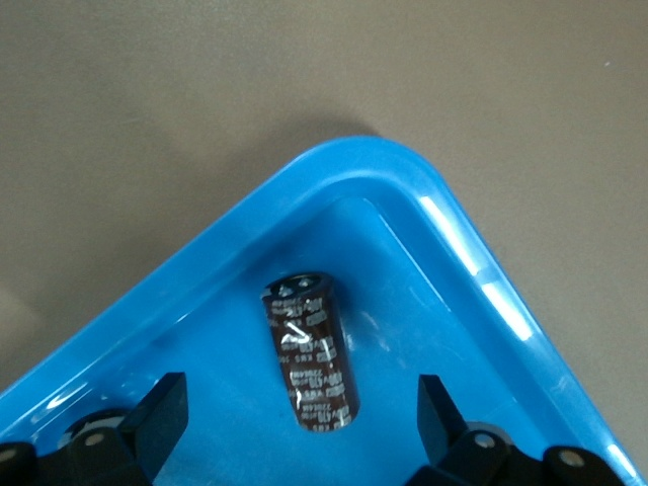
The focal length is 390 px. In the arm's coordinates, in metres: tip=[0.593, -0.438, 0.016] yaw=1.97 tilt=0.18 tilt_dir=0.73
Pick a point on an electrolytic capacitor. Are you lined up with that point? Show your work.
Electrolytic capacitor: pixel (311, 349)
Going straight down, the gripper lands at: (302, 395)
Offset right in the image ≈ 0.004 m
Offset up in the image ≈ 0.027 m
Image right, in the arm's axes = (cos(yaw), sin(yaw)) = (cos(1.97), sin(1.97)) = (-0.389, 0.921)
Image up, in the arm's axes = (-sin(yaw), cos(yaw)) = (-0.921, -0.389)
Move = offset right · image right + offset up · image up = 0.004 · (-0.389, 0.921) + 0.027 · (-0.921, -0.389) = (-0.026, -0.007) m
New position = tip + move = (0.593, -0.438) + (-0.026, -0.007) = (0.567, -0.445) m
Length of the move = √((-0.026)² + (-0.007)²) = 0.027 m
Lined up (within 0.02 m)? 0.027 ≥ 0.02, so no
